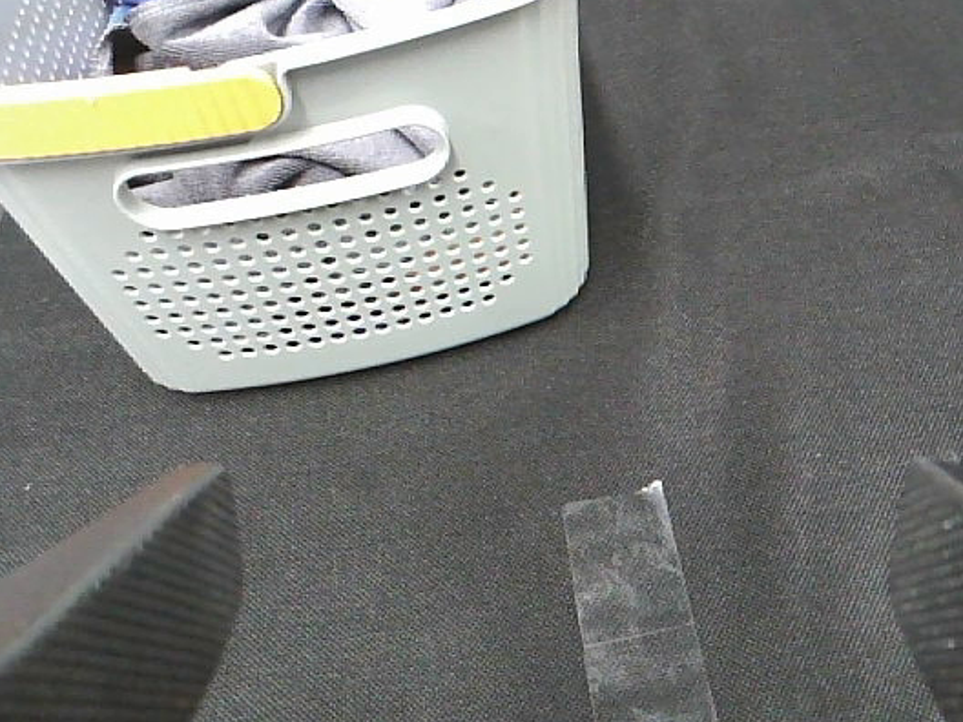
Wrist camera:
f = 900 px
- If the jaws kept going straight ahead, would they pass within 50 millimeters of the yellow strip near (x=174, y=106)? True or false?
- false
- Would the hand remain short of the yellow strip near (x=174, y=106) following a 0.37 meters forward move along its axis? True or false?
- false
